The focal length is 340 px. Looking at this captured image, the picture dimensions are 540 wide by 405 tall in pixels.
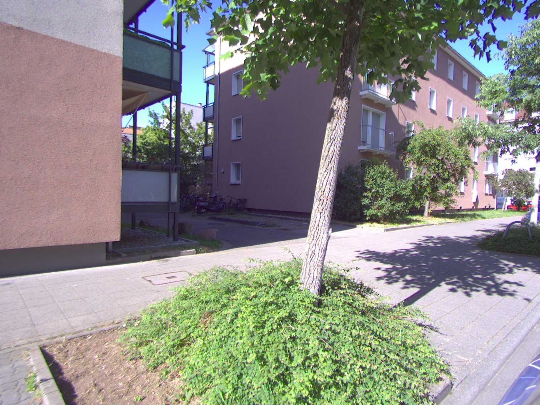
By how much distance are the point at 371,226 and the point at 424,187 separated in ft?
24.3

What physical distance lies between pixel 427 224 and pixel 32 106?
50.1 ft

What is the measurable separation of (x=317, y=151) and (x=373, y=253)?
29.3 ft

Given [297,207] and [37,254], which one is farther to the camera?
[297,207]

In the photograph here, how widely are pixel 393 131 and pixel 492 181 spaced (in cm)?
1699

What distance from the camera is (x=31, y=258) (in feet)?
18.0

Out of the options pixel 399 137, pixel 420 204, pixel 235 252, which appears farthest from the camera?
pixel 399 137

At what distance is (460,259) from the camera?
786 centimetres

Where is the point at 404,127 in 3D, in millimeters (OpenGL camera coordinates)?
(8347, 4477, -20698)

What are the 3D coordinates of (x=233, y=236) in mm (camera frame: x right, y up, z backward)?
(-1197, -1044, -10879)

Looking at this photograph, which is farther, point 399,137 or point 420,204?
point 399,137

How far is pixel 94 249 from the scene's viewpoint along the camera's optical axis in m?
6.08

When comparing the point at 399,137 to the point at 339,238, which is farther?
the point at 399,137

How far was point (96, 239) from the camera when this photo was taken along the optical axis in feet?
19.5

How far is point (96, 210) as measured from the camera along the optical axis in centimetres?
592

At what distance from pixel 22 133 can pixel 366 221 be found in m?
12.7

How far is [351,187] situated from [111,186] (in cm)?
1064

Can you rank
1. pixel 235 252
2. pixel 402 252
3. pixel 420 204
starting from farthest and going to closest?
pixel 420 204, pixel 402 252, pixel 235 252

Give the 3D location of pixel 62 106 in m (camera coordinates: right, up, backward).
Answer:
(-3.43, 1.53, -5.53)

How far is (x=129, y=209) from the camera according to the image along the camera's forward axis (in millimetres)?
7437

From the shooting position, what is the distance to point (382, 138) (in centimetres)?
1941

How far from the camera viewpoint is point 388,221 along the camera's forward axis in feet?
51.2

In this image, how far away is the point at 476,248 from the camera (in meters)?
9.45
